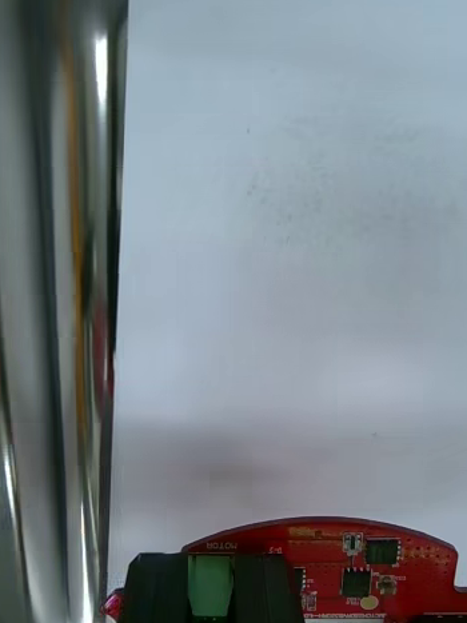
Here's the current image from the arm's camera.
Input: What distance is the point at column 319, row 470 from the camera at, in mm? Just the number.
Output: 153
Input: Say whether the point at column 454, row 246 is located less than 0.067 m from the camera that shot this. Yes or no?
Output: no
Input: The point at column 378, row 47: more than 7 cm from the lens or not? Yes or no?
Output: yes
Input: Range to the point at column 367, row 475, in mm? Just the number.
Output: 156
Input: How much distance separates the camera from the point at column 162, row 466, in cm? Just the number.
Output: 14.7
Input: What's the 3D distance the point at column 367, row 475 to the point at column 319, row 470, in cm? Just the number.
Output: 1.5
